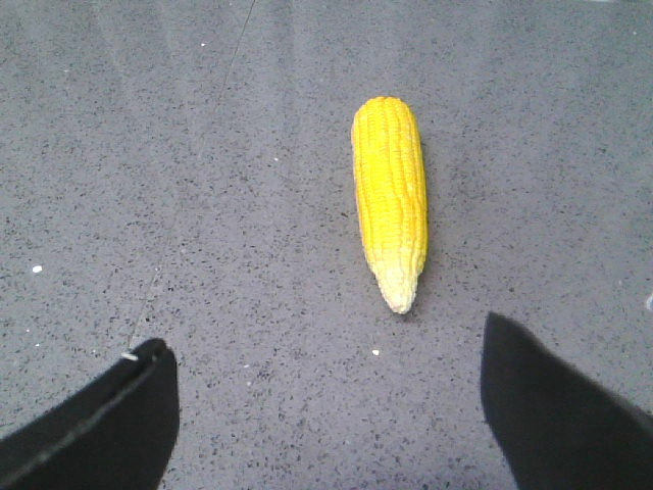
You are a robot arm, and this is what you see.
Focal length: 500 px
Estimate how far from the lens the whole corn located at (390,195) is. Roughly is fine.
Approx. 33 cm.

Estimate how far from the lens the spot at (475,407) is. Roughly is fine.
Approx. 28 cm.

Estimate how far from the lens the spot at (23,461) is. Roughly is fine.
Approx. 7 cm.

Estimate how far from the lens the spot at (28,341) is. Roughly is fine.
Approx. 30 cm.

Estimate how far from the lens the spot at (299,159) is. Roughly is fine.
Approx. 41 cm.

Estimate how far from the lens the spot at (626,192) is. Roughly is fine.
Approx. 39 cm.

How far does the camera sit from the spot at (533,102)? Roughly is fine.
Approx. 46 cm.

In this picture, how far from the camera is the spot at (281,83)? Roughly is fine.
Approx. 48 cm.

